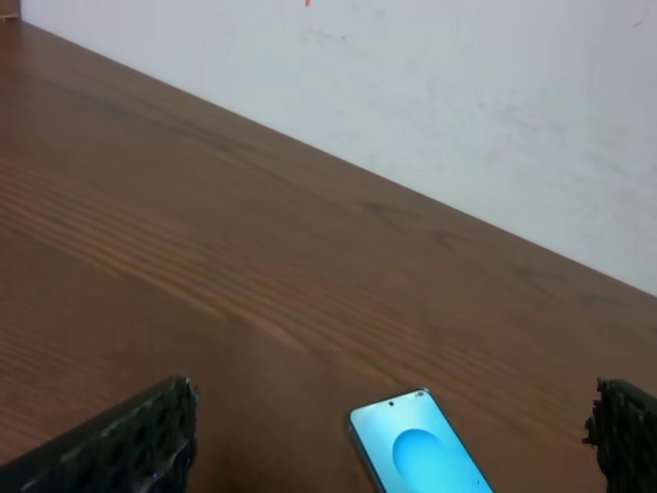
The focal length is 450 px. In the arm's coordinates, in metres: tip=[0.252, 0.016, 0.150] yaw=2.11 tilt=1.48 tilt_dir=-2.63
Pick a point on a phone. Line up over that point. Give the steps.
Phone: at (419, 460)
Spot straight below the gripper: below the picture
Offset right in the picture ~ 0.082 m
Offset up in the picture ~ 0.100 m
Picture right, in the arm's axes = (cos(yaw), sin(yaw)) = (cos(2.11), sin(2.11)) = (-0.513, 0.858)
Picture up, in the arm's axes = (-sin(yaw), cos(yaw)) = (-0.858, -0.513)
Move = offset right * picture right + offset up * picture up = 0.082 * (-0.513, 0.858) + 0.100 * (-0.858, -0.513) = (-0.128, 0.019) m
Goal = tip + move = (0.252, 0.016) + (-0.128, 0.019) = (0.124, 0.035) m
Distance to move = sqrt((-0.128)**2 + 0.019**2) = 0.129 m
Lined up to begin with (within 0.02 m)? 0.129 >= 0.02, so no
